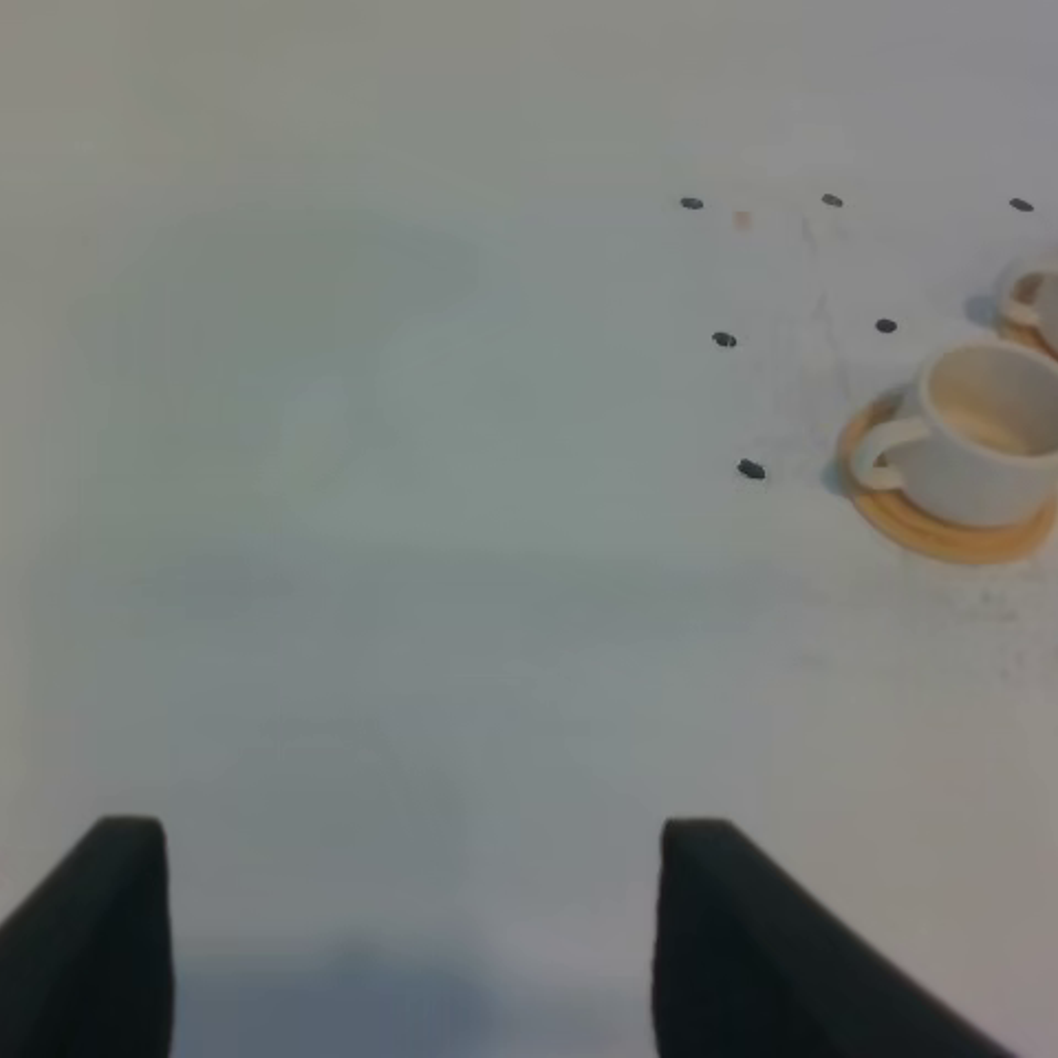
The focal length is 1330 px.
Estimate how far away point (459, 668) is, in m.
0.37
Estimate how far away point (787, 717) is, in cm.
36.9
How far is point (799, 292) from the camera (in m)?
0.48
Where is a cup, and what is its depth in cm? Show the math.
Pixel: (979, 446)
Edge pixels: (927, 512), (1033, 353)
Size in the image = sqrt((1033 - 927)^2 + (512 - 353)^2) = 191 px
Actual size: about 5.5 cm
Distance = focal length * actual size / size in the image = 1330 * 5.5 / 191 = 38.3 cm
